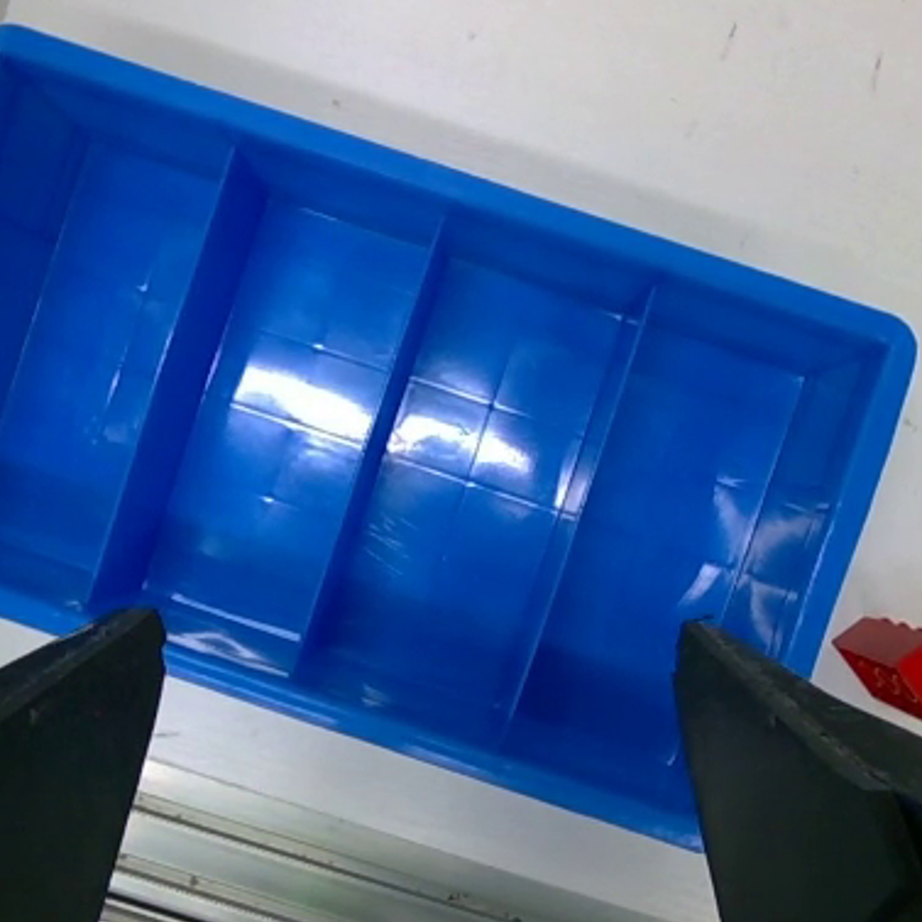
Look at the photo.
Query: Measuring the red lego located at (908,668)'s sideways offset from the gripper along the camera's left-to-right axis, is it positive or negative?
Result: Positive
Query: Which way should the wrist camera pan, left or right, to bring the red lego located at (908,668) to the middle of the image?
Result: Right
